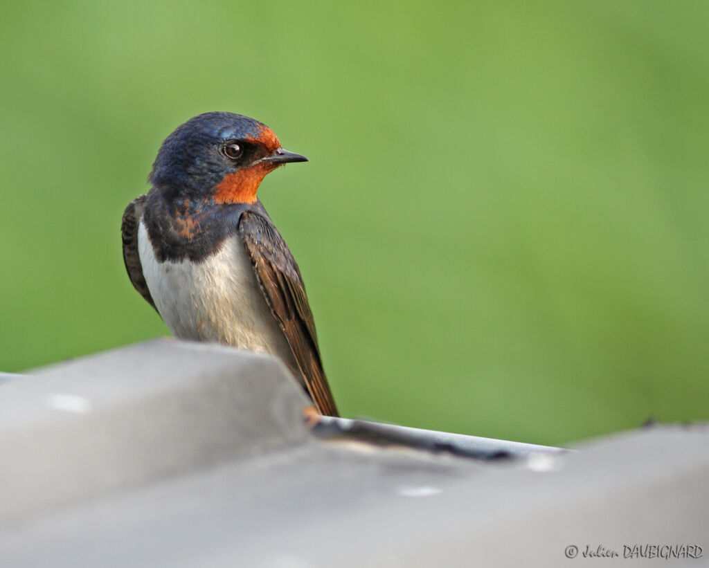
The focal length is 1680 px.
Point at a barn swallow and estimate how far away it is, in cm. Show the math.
Location: (223, 246)
Endpoints: (176, 129), (321, 412)
Size in pixels = sqrt((321 - 176)^2 + (412 - 129)^2) = 318 px
Actual size ≈ 6.5 cm
Distance = focal length * actual size / size in pixels = 1680 * 6.5 / 318 = 34.3 cm
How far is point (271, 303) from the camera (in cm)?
34.8
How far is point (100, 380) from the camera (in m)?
0.20
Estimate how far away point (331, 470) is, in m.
0.20
